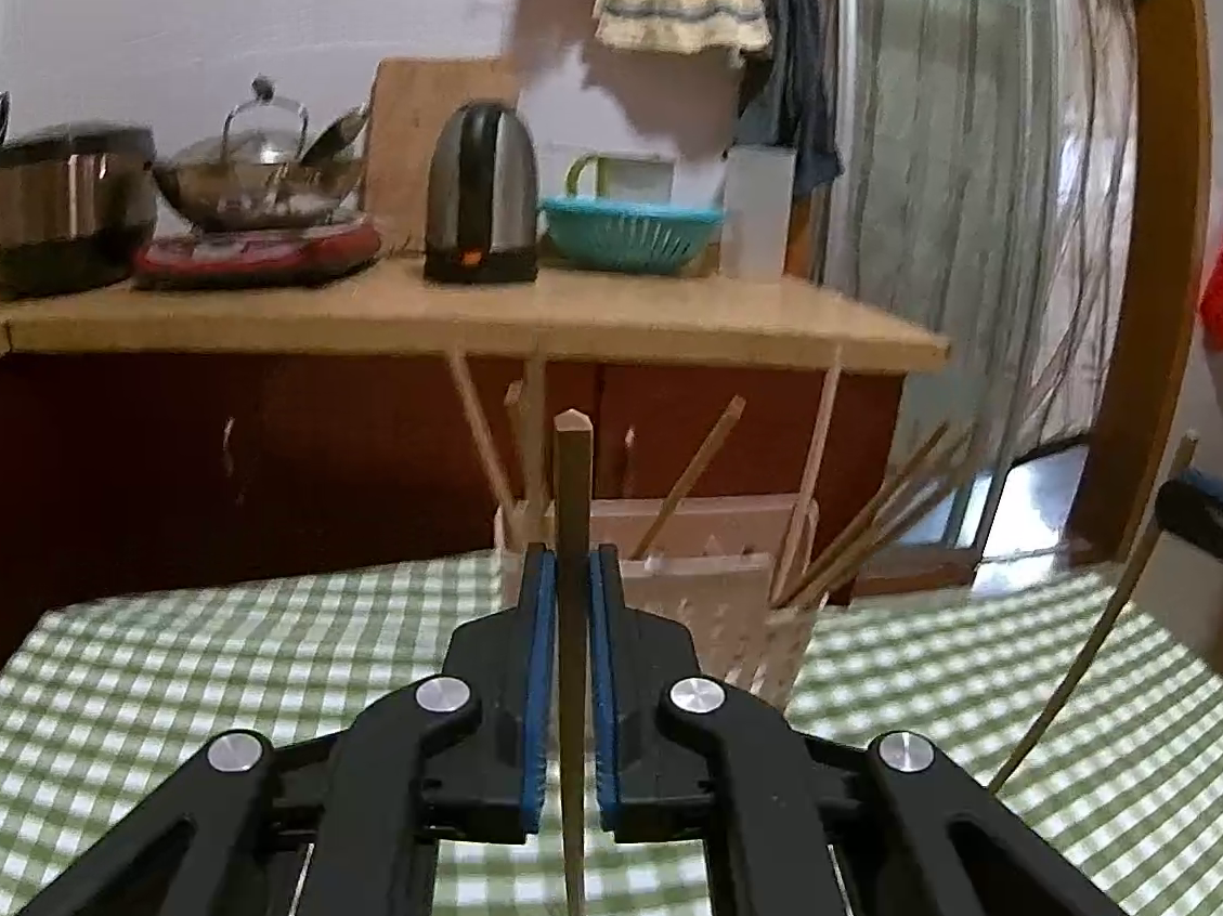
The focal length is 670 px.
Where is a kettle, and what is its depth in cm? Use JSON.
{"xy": [485, 159], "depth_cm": 74.9}
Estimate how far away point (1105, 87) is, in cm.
141.0
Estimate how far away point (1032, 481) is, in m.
1.851
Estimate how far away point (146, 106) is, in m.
1.028
